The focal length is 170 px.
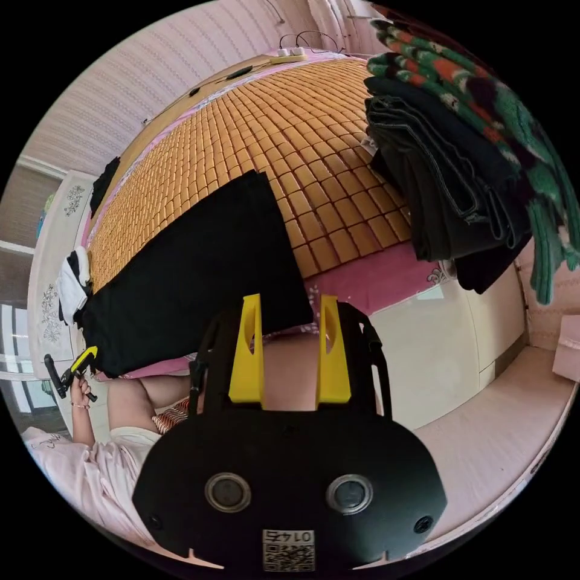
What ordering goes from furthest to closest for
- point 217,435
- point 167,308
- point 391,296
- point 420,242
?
point 167,308, point 391,296, point 420,242, point 217,435

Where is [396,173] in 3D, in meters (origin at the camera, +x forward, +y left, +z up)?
(0.118, -0.101, 0.117)

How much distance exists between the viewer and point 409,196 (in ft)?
0.370

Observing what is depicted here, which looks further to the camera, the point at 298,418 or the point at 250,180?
the point at 250,180

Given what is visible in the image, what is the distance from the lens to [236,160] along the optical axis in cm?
23.1

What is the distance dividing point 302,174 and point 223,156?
0.186 m

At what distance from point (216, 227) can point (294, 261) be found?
0.128 m

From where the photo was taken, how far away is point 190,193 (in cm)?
25.6

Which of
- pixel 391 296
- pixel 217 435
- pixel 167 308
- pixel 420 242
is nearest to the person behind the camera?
pixel 217 435

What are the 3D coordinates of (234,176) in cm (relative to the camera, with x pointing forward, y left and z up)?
(22.7, 9.3, 19.5)

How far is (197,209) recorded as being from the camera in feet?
0.754

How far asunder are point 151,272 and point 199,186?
185 millimetres

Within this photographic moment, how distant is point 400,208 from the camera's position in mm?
157

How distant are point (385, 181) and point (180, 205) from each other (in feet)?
1.142

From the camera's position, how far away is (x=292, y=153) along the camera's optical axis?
202 millimetres

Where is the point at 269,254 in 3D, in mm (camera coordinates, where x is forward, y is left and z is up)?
(199, 27, 50)

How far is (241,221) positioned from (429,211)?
0.694ft

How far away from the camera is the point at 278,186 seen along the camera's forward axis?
0.204m

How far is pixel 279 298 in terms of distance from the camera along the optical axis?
0.640 feet

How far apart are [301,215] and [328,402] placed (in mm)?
193

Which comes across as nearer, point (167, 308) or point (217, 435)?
point (217, 435)

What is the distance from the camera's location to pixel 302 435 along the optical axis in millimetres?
42
